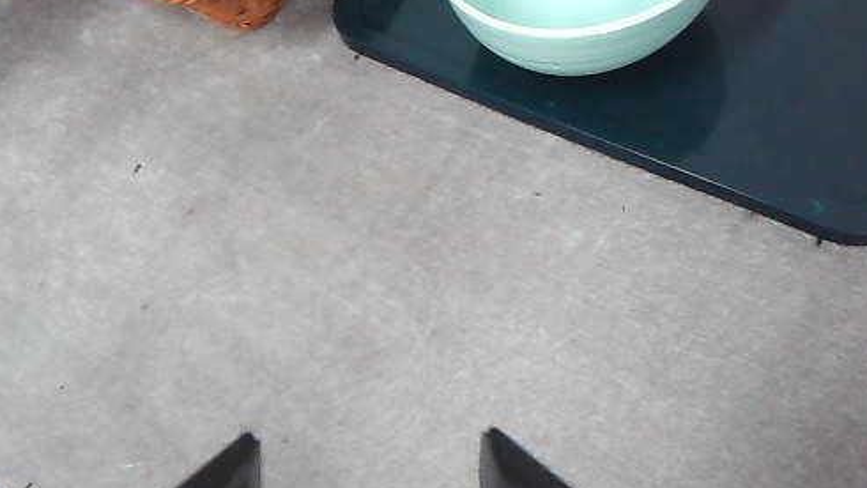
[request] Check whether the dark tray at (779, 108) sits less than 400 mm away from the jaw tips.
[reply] Yes.
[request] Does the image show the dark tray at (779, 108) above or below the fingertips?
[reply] Above.
